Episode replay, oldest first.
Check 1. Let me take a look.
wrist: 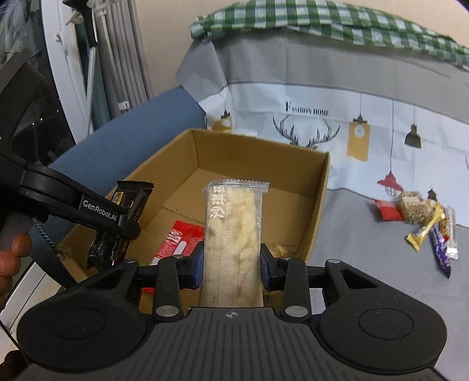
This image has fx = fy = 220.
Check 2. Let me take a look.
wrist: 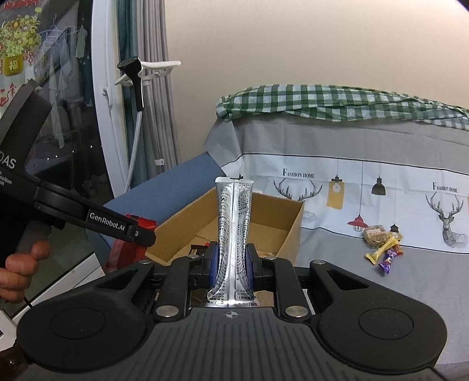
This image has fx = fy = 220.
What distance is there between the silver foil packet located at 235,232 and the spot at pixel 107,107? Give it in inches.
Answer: 50.8in.
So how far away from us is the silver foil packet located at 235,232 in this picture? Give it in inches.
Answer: 4.9in.
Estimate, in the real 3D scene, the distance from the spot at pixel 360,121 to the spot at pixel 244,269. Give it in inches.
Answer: 31.8in.
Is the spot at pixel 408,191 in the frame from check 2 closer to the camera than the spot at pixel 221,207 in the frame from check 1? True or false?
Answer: False.
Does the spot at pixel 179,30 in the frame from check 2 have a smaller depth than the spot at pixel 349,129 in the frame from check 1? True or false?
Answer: False.
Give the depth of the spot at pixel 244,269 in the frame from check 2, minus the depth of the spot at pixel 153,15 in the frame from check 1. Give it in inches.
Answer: -22.7in.
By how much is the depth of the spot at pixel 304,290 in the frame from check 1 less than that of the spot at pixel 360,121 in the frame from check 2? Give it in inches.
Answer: 24.3in.
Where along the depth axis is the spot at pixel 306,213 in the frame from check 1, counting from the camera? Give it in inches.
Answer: 14.6in.
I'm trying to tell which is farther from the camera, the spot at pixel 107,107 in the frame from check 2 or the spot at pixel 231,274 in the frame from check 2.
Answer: The spot at pixel 107,107 in the frame from check 2.
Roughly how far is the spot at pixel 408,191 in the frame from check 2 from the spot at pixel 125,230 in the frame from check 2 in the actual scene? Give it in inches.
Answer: 33.1in.
